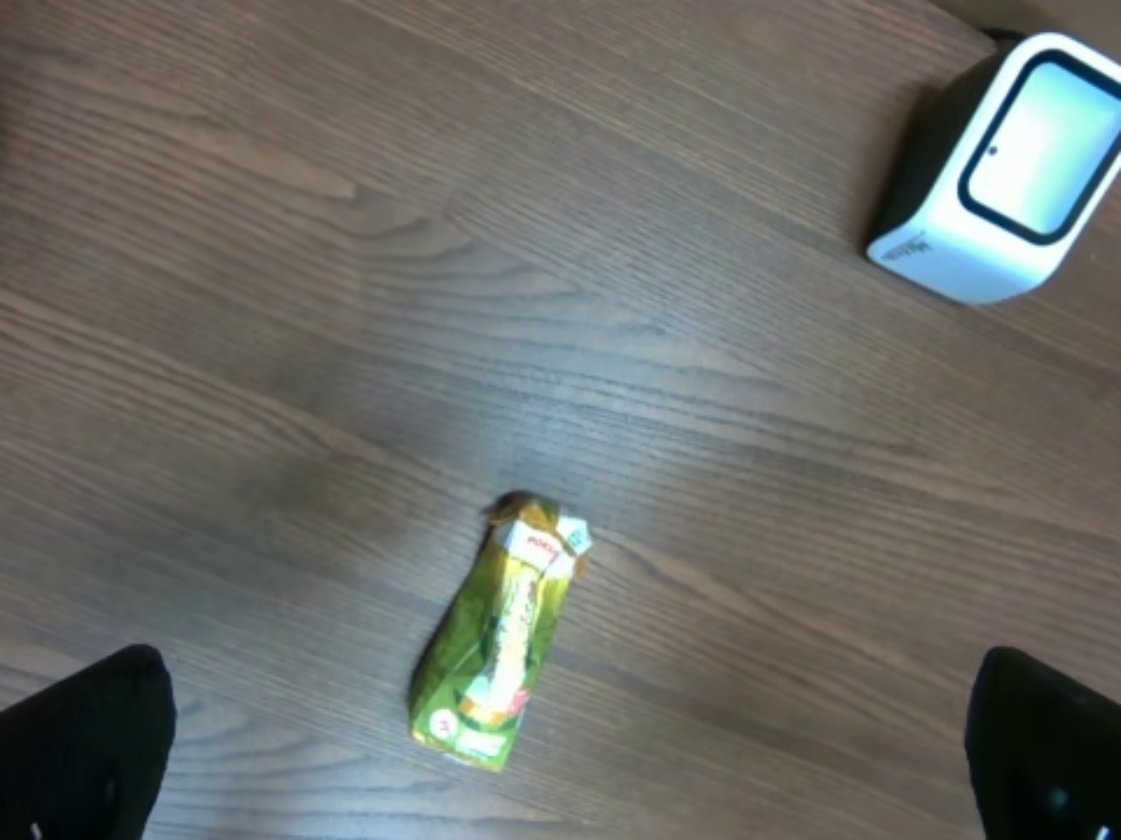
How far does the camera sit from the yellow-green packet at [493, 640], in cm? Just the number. 37.9
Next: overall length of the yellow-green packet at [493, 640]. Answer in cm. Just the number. 13.6
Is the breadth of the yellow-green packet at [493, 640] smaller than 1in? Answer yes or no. no
